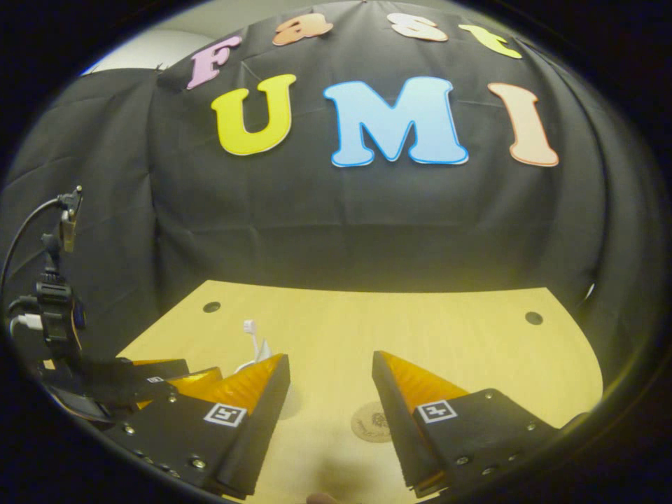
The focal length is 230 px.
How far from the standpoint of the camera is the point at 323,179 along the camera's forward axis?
60.9cm

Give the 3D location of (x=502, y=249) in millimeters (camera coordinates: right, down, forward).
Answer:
(463, -12, 496)

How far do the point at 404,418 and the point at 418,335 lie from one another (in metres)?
0.385

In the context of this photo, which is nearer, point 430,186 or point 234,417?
point 234,417

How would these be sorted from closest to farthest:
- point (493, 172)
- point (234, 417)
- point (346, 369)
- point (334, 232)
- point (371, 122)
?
point (234, 417), point (346, 369), point (493, 172), point (371, 122), point (334, 232)

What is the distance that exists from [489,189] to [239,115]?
0.795 metres

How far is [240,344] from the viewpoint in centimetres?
40.4

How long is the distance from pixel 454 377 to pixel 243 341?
42.2 cm

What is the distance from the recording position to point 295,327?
18.18 inches

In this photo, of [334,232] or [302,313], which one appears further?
[334,232]

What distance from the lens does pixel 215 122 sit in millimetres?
581

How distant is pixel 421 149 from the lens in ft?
1.596

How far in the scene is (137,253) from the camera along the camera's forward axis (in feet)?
2.160

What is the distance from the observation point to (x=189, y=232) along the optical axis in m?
0.746

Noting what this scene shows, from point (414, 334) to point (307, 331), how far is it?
225 mm

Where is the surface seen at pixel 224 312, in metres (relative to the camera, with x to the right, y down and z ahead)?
(-0.288, 0.176, 0.510)

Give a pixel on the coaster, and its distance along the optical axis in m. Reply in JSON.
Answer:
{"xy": [372, 422], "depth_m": 0.231}

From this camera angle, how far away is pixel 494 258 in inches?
20.23
